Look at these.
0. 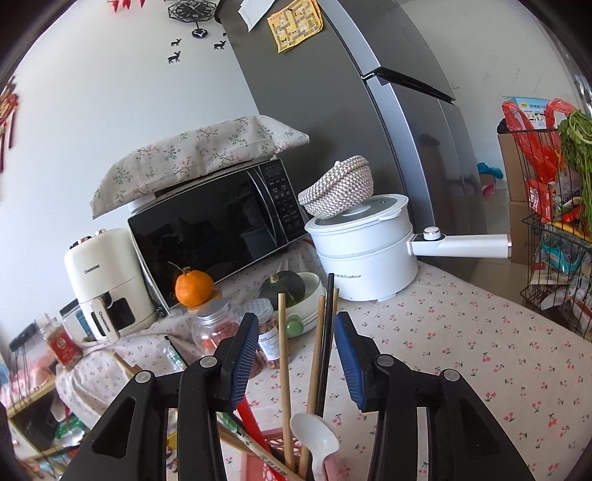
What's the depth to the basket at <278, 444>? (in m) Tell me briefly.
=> About 0.156 meters.
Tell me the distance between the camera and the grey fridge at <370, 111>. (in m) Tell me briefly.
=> Depth: 0.487 meters.
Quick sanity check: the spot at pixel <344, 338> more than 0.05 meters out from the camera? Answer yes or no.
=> yes
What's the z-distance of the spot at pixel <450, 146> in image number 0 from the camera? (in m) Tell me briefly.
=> Looks like 0.616 meters.
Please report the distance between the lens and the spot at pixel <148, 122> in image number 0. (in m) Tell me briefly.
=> It's 0.635 meters away.
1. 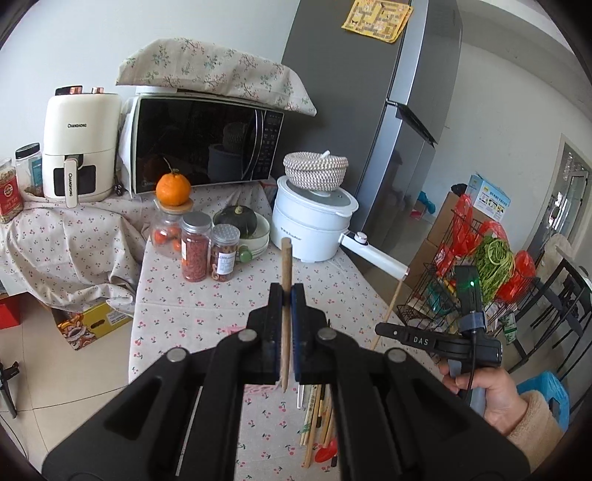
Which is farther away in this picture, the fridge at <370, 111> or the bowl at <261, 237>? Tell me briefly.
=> The fridge, I'd say.
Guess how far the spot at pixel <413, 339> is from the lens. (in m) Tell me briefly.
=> Depth: 0.185 meters.
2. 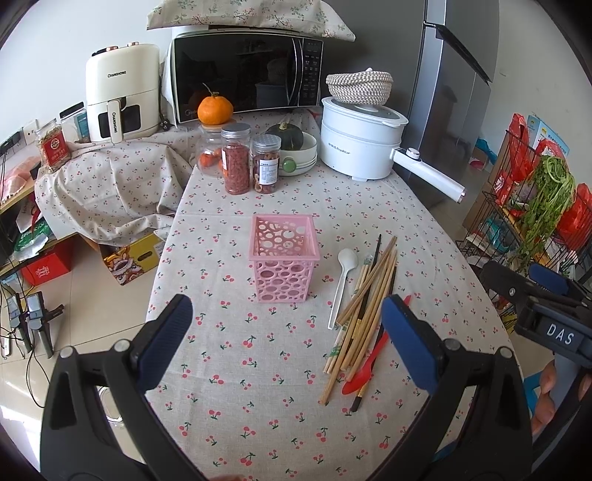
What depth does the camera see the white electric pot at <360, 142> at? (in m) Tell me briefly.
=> Depth: 0.478 meters.
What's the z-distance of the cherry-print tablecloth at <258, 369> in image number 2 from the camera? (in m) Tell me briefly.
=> 0.231 meters.
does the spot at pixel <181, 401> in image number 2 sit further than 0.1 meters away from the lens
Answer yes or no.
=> yes
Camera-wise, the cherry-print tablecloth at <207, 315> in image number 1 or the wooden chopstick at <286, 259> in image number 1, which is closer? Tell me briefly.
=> the wooden chopstick
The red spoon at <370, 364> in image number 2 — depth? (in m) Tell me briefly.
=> Its depth is about 0.230 meters.
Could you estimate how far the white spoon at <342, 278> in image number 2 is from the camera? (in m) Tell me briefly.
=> About 0.338 meters.
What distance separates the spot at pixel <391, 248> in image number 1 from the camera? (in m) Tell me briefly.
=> Close to 1.373 meters.
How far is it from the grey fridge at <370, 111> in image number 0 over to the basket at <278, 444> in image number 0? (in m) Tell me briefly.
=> Looks like 0.685 meters.
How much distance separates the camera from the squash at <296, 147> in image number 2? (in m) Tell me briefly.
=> It's 0.516 meters away.
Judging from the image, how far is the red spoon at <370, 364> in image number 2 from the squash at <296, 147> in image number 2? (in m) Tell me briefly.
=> Just about 0.468 meters.
